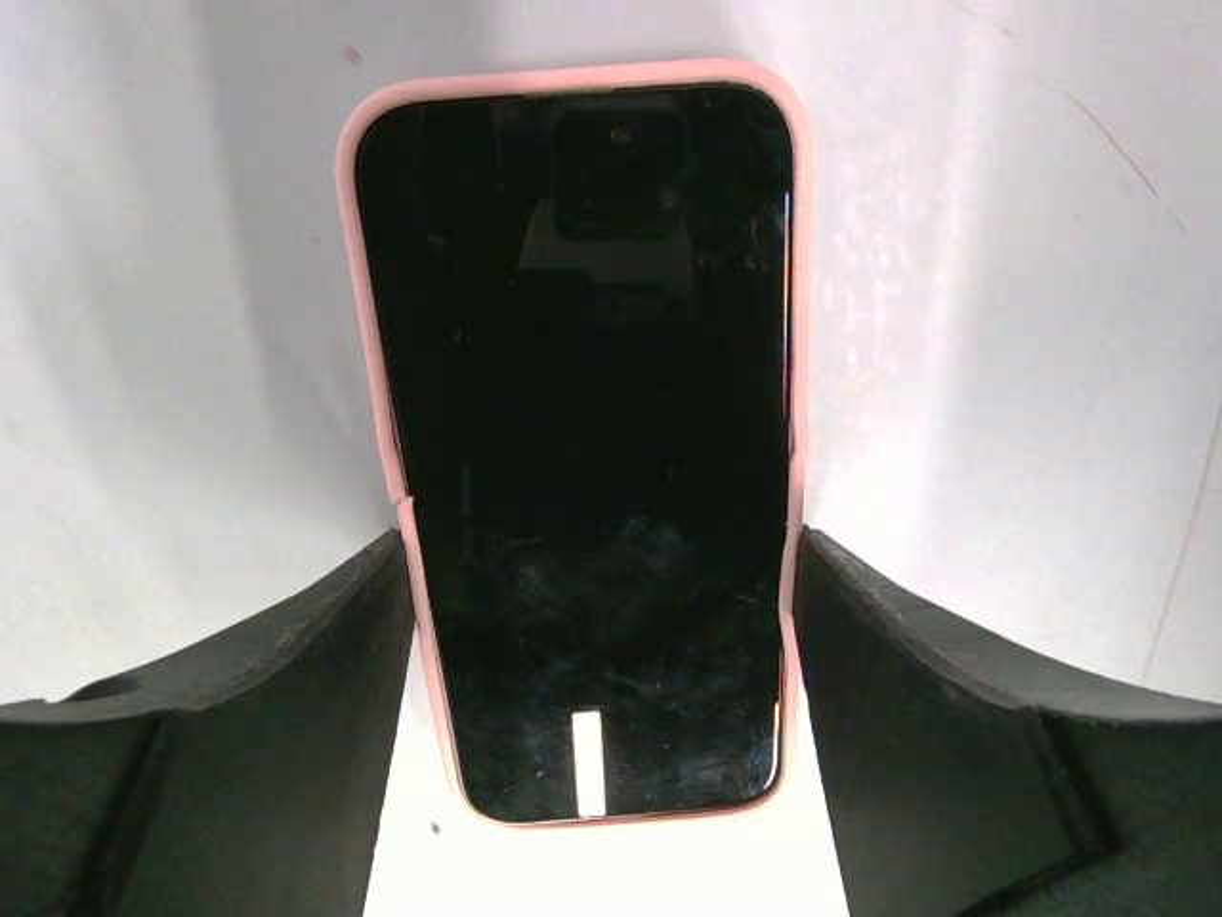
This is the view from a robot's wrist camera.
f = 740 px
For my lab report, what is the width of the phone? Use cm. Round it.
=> 7 centimetres
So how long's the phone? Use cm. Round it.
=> 15 centimetres
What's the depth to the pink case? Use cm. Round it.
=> 12 centimetres
